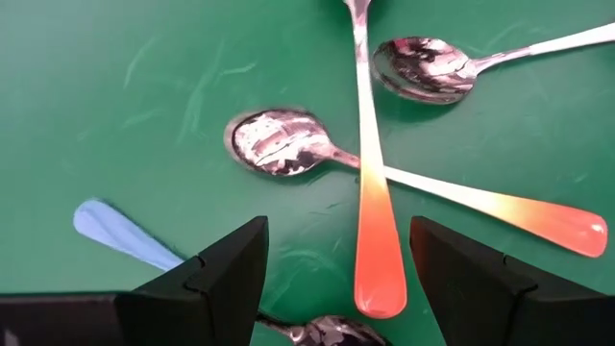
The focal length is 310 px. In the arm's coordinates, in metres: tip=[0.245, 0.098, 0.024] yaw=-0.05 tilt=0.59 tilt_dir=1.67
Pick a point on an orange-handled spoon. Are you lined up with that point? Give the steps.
Orange-handled spoon: at (381, 298)
Where the gripper would land: (340, 233)
Error right in the image ≈ 0.015 m
Error up in the image ≈ -0.025 m
Image right, in the arm's axes = (cos(yaw), sin(yaw)) = (cos(-0.05), sin(-0.05)) = (0.999, -0.050)
Image up, in the arm's axes = (-sin(yaw), cos(yaw)) = (0.050, 0.999)
Move = error right × image right + error up × image up = 0.015 × (0.999, -0.050) + (-0.025) × (0.050, 0.999) = (0.014, -0.026) m
Goal = tip + move = (0.245, 0.098) + (0.014, -0.026) = (0.259, 0.072) m
Distance to move = √(0.014² + (-0.026)²) = 0.030 m
Lined up (within 0.02 m)? 0.030 ≥ 0.02, so no
